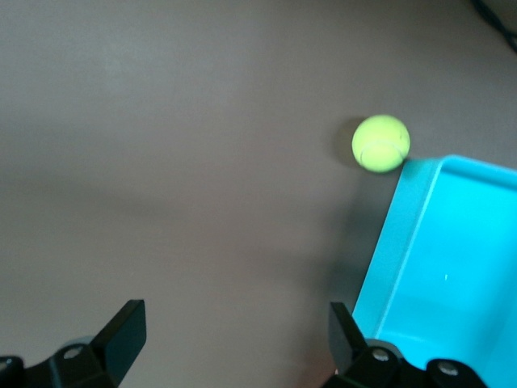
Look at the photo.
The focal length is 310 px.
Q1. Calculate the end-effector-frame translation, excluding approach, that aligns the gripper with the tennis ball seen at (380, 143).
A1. right 149 millimetres, up 96 millimetres

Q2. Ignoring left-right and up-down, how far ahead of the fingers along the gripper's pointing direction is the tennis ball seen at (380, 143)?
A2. about 203 millimetres

